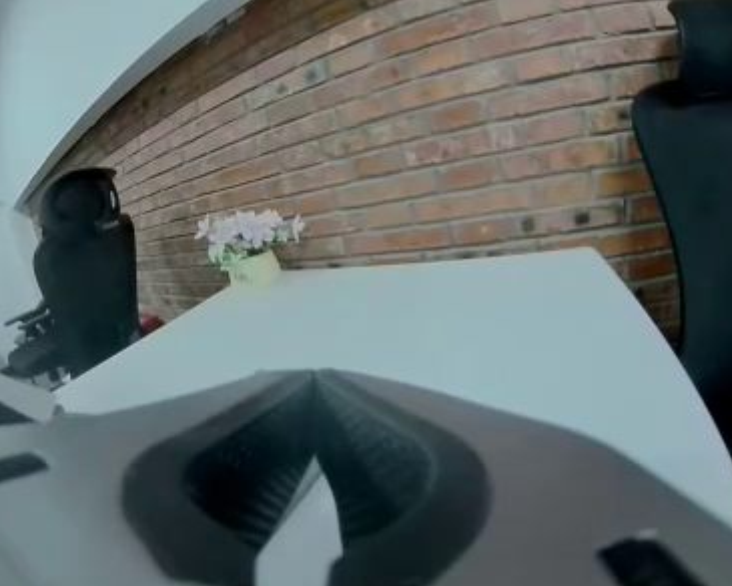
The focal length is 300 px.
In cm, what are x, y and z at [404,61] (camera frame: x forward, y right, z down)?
(49.5, 9.4, -45.3)

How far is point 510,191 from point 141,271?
1416 millimetres

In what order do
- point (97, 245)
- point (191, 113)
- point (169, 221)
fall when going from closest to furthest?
1. point (97, 245)
2. point (191, 113)
3. point (169, 221)

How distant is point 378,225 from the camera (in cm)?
68.3

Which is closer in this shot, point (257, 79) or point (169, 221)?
point (257, 79)

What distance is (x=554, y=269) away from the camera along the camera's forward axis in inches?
18.84

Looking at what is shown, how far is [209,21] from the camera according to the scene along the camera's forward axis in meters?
0.475

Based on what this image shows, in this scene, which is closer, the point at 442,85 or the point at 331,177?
the point at 442,85

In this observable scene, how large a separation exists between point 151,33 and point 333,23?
499 mm

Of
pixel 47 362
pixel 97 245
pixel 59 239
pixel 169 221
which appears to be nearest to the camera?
pixel 59 239

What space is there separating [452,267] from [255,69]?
0.662 m

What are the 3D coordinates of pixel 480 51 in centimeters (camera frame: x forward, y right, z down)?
(44.8, 23.8, -43.6)

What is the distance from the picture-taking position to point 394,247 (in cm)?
69.6

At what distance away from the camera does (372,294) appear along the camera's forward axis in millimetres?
563

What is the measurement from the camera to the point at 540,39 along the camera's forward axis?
0.406 meters

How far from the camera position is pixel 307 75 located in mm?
556

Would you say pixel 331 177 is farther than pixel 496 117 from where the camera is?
Yes

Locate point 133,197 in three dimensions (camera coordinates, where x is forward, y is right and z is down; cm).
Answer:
(94.8, -93.2, -34.6)

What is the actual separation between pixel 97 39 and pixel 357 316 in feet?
3.887

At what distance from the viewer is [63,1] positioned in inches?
18.01

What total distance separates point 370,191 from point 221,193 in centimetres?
46.1

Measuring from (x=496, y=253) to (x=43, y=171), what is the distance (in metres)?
2.242

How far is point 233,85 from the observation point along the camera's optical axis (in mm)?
614
